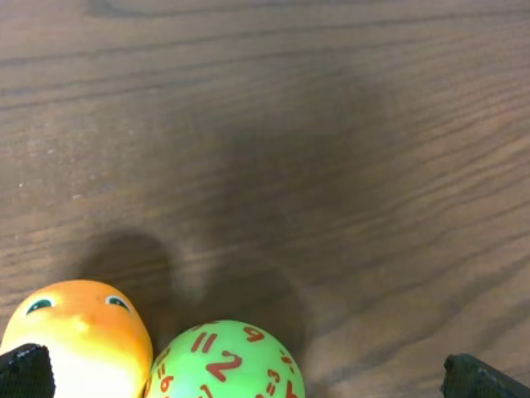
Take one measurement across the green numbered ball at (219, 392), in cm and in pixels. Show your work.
Actual size: about 6.1 cm
Endpoints: (146, 392), (304, 392)
Size in the image = 304 - 146 = 158 px
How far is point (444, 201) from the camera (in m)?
0.23
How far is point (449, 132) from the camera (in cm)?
24.0
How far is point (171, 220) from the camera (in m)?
0.23
